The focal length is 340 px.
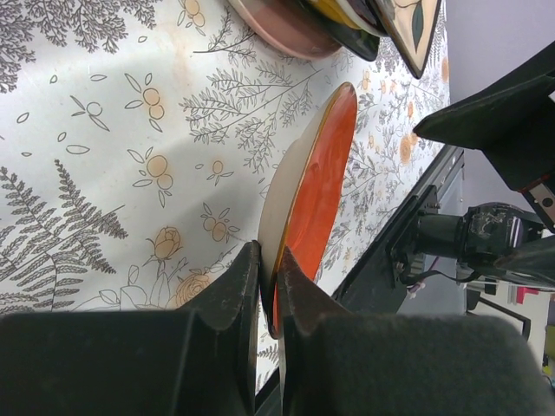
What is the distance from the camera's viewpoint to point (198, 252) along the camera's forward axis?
0.697 feet

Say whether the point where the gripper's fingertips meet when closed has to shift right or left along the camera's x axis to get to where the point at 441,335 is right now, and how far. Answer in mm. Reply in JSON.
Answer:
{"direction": "right", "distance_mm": 18}

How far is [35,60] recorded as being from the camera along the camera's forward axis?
140 mm

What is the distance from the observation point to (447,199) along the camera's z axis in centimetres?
64.2

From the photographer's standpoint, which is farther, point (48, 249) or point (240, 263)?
point (48, 249)

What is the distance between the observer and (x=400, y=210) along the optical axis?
475 mm

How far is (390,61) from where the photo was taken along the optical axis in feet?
1.32

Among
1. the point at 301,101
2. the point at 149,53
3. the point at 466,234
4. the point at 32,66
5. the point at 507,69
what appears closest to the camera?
the point at 32,66

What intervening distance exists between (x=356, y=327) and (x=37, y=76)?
166 millimetres

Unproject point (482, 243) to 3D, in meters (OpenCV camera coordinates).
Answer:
(0.263, 0.041, 0.418)

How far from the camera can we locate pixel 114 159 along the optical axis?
0.551ft

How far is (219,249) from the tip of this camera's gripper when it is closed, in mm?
83

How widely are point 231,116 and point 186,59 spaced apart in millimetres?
45

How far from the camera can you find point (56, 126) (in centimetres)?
14.8

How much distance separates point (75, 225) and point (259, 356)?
175 millimetres

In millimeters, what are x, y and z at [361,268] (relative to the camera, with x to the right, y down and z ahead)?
(104, 66, 391)

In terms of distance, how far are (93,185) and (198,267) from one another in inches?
3.18

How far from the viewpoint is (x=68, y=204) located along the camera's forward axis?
0.505 ft

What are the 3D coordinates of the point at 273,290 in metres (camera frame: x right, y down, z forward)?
(0.001, 0.028, 0.120)

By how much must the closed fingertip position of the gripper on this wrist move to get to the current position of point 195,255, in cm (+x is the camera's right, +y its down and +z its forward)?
(-4.5, 0.9, 6.2)

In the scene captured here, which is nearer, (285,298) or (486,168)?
(285,298)

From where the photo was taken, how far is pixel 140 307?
186mm

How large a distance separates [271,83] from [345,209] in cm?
15.5

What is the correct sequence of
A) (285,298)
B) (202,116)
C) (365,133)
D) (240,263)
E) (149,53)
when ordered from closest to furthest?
(285,298)
(240,263)
(149,53)
(202,116)
(365,133)

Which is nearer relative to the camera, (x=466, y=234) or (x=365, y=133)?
(x=365, y=133)

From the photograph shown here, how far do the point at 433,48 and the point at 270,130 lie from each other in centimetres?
40.3

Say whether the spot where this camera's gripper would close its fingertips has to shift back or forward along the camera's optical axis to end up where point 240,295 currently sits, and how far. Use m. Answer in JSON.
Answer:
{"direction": "back", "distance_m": 0.060}
